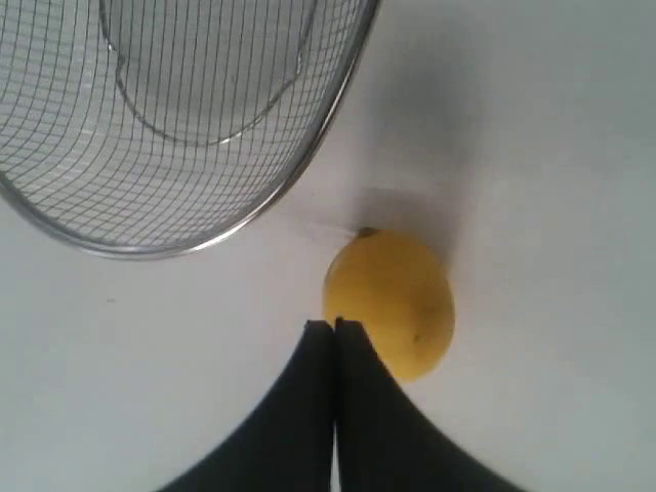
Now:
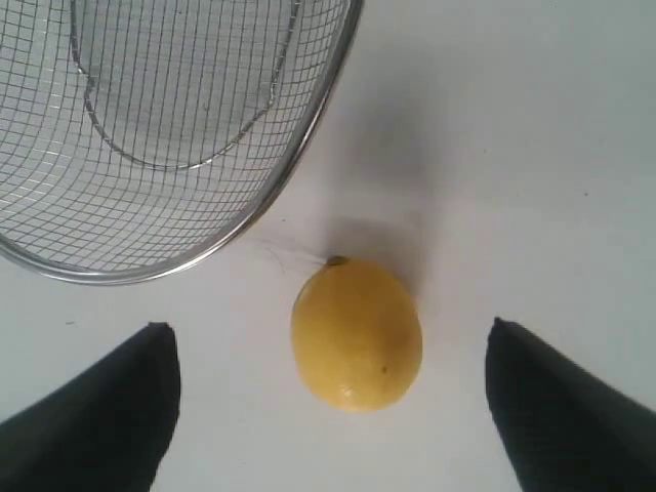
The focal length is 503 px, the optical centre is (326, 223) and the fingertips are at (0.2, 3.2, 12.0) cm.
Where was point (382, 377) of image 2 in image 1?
[416, 346]
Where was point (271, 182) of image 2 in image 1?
[299, 154]
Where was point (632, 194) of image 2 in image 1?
out of view
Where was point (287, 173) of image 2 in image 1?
[315, 144]
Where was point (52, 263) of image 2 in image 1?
[91, 239]
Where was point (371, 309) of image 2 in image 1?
[403, 278]
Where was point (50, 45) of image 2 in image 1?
[80, 22]
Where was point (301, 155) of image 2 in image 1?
[330, 124]
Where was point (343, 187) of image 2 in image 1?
[373, 158]
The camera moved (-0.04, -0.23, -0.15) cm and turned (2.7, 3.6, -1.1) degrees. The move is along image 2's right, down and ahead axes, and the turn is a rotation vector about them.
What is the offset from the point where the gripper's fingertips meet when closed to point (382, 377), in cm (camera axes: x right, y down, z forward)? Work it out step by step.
In image 1: (416, 346)
Lens distortion: small
Corrected for the turn = (416, 346) rotated by (-2.7, -3.6, 1.1) degrees = (382, 372)
Disparity in y = 372 - 377 = -5 px, too small to triangulate
Depth by eye ~ 20.9 cm
Right of the camera = (x - centre x) * depth / focal length = (382 - 326) * 20.9 / 503 = 2.3 cm
Down from the camera = (y - centre y) * depth / focal length = (377 - 223) * 20.9 / 503 = 6.4 cm
Offset = (right, down, depth) - fingertips = (2.3, 6.4, 20.9) - (0.2, 3.2, 12.0) = (2.1, 3.2, 8.9) cm
Between the fingers? no
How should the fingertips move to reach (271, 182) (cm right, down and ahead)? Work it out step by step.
In image 1: (299, 154)
Lens distortion: small
Corrected for the turn = (299, 154) rotated by (-2.7, -3.6, 1.1) degrees = (268, 177)
Disparity in y = 177 - 182 = -5 px, too small to triangulate
Depth by eye ~ 18.9 cm
Right of the camera = (x - centre x) * depth / focal length = (271 - 326) * 18.9 / 503 = -2.1 cm
Down from the camera = (y - centre y) * depth / focal length = (182 - 223) * 18.9 / 503 = -1.5 cm
Offset = (right, down, depth) - fingertips = (-2.1, -1.5, 18.9) - (0.2, 3.2, 12.0) = (-2.3, -4.7, 6.9) cm
Between the fingers? no
